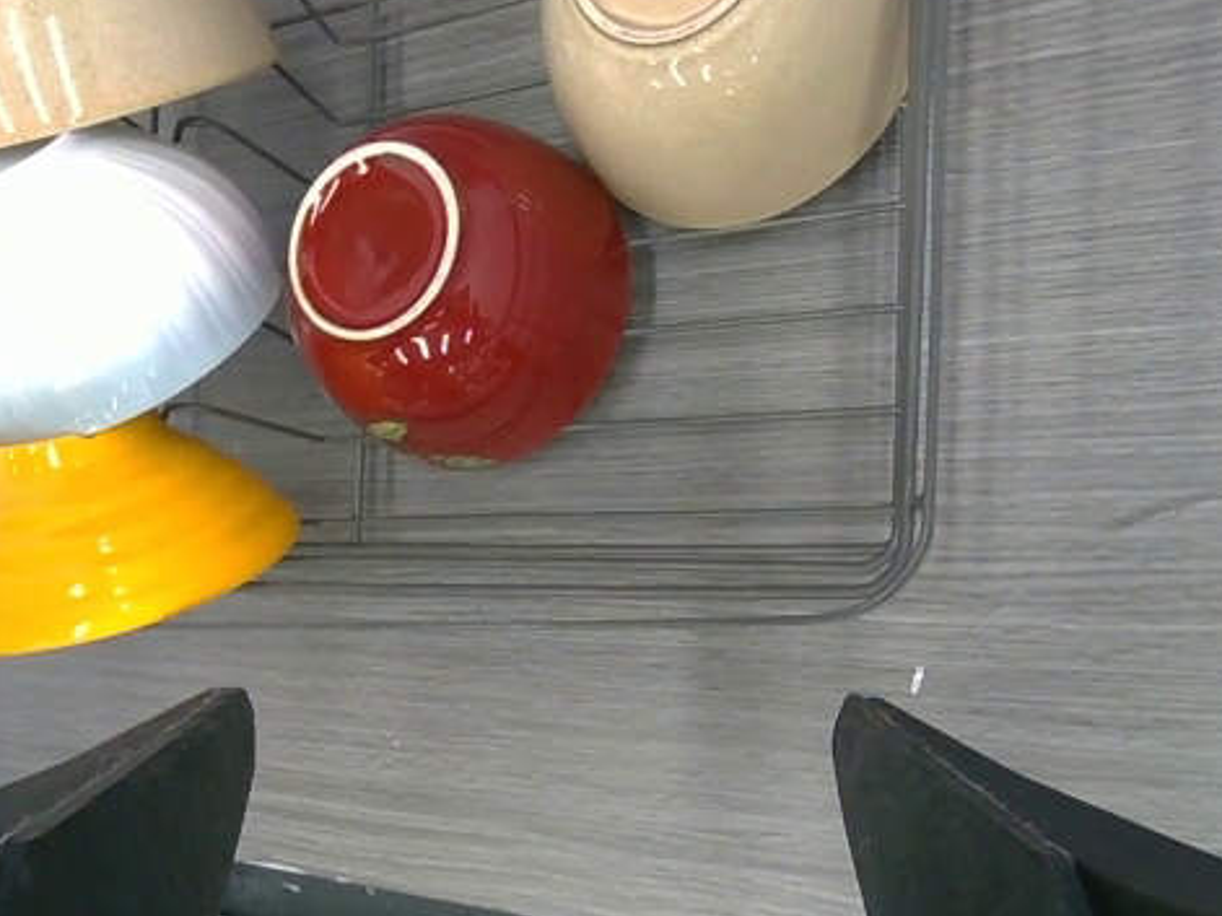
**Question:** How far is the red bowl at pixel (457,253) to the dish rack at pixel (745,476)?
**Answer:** Roughly 0.118 meters in a straight line.

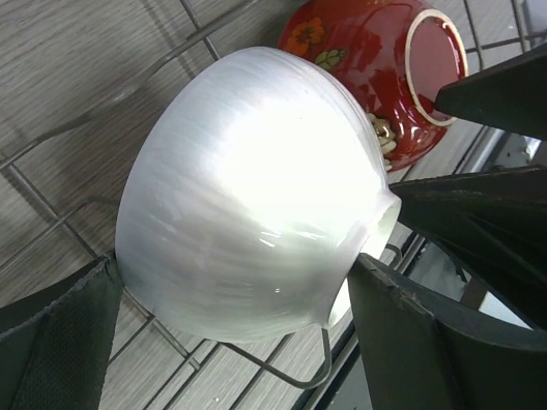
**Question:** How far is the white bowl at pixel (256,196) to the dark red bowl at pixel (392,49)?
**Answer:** Roughly 0.121 meters in a straight line.

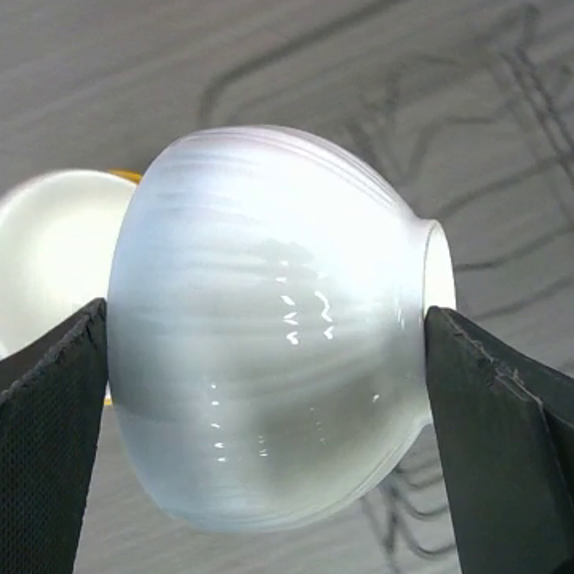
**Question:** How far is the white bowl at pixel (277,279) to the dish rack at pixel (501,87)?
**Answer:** Roughly 0.317 meters in a straight line.

